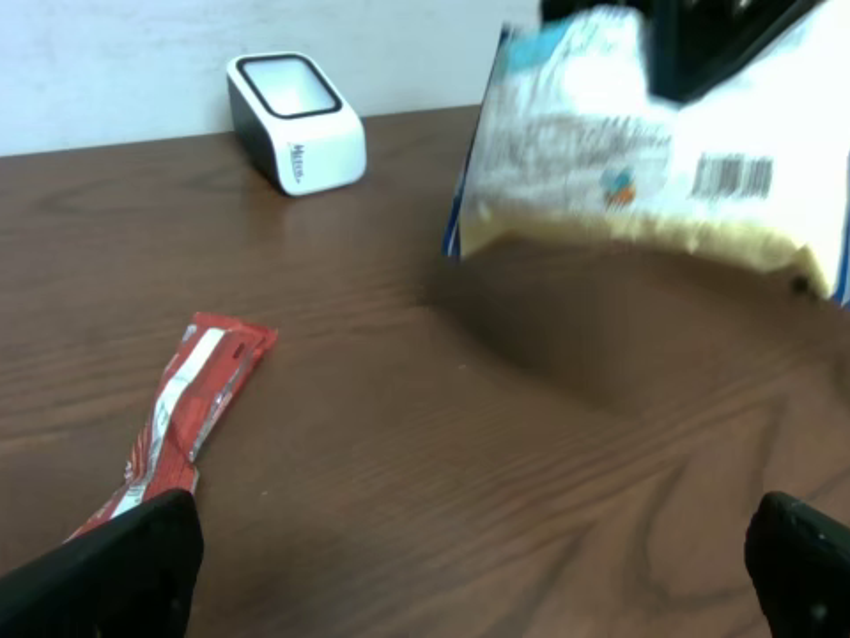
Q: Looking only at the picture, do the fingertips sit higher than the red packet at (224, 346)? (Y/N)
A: N.
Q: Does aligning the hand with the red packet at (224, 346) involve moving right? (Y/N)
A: N
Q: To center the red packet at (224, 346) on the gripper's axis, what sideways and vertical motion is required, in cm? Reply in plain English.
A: Aligning the claw with the red packet at (224, 346) in gripper coordinates takes 15.3 cm to the left and 10.0 cm down.
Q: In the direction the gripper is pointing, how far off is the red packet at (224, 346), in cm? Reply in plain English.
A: Moving straight along its axis, the tool tip reaches the level of the red packet at (224, 346) after 24.2 cm.
